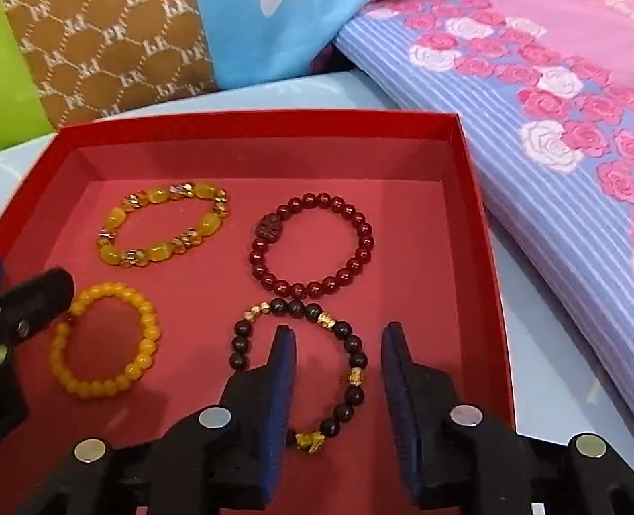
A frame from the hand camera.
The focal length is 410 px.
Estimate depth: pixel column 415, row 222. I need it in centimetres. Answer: 21.2 cm
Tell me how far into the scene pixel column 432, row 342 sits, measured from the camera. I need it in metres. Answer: 0.174 m
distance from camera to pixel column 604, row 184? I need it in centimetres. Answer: 17.0 cm
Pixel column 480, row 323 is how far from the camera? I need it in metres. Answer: 0.145 m
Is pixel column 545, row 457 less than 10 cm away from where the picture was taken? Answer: Yes
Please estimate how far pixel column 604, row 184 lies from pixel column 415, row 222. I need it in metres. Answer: 0.103 m
